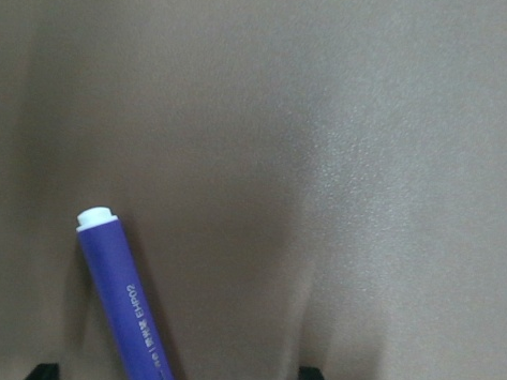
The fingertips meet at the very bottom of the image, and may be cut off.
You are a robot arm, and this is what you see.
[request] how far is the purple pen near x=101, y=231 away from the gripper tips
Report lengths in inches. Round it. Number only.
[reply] 3
